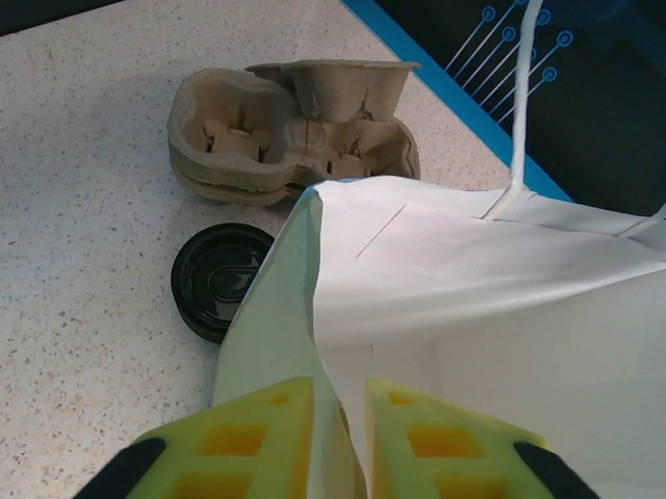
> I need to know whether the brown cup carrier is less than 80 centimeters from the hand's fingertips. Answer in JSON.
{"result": true}
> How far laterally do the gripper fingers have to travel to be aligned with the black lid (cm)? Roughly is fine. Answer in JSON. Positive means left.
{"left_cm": 10}
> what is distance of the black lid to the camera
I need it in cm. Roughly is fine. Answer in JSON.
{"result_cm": 32}
